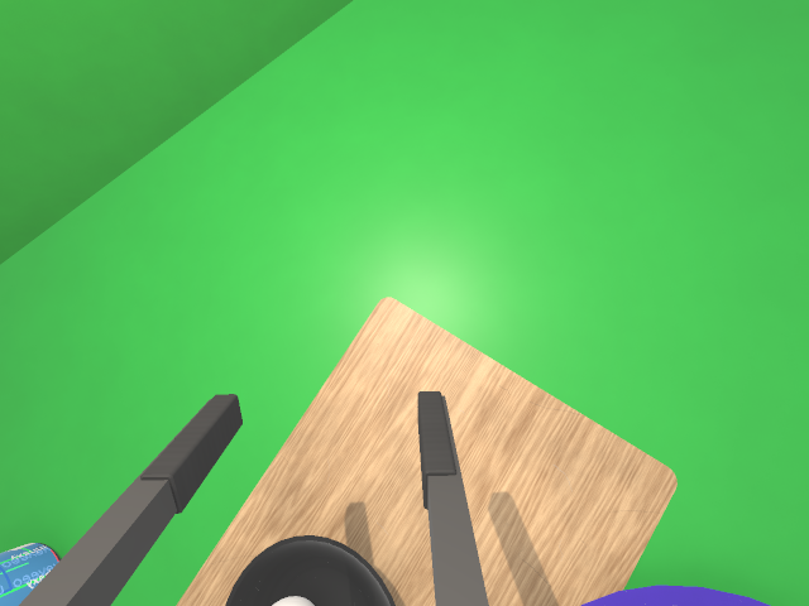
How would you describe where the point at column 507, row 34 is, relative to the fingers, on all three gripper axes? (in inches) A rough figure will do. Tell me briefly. The move is 5 inches right, 9 inches up and 11 inches forward.
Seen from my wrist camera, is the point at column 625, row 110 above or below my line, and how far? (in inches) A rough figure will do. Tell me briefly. That's 6 inches up, gripper frame.
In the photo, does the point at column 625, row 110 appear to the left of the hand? No
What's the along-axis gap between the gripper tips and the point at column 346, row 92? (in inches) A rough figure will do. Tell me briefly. Around 11 inches to go.
